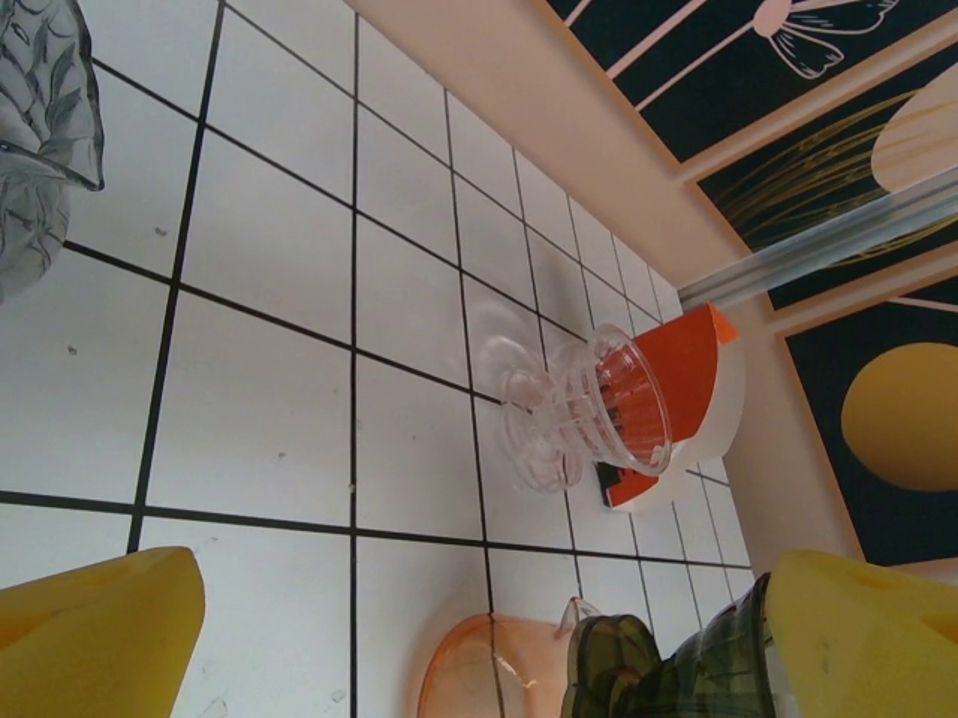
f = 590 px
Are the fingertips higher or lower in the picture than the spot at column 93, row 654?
higher
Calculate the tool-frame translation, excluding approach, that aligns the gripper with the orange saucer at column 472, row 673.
left by 0.4 centimetres, down by 21.4 centimetres
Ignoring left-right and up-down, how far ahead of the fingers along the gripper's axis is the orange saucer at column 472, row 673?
approx. 13.7 centimetres
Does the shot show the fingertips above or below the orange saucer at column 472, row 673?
above
